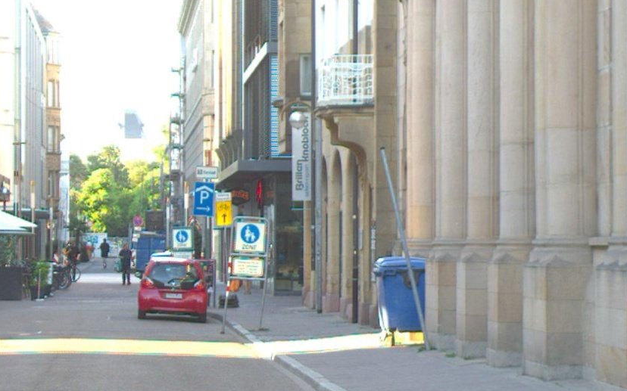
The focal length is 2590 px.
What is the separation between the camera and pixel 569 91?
28.9m

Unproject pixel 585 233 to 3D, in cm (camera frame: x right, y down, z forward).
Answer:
(293, 40, 2812)

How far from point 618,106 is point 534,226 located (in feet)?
13.1

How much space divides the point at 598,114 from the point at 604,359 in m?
2.63

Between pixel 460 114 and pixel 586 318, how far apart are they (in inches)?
543

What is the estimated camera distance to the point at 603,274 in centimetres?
2802

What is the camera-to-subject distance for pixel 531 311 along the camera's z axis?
104 feet

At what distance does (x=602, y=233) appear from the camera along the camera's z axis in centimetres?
2808

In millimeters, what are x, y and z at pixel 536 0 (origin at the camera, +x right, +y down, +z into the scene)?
(2722, -2374, 31924)

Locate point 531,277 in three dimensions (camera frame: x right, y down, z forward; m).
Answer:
(2.64, 0.99, 31.68)

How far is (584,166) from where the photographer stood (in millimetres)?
28212

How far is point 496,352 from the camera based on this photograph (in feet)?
108

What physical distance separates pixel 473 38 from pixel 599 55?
32.1 ft

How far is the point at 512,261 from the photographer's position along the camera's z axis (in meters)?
34.7

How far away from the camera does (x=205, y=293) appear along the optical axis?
194 ft

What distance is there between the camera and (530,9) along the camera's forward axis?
31999 millimetres

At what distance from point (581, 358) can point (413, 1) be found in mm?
21598
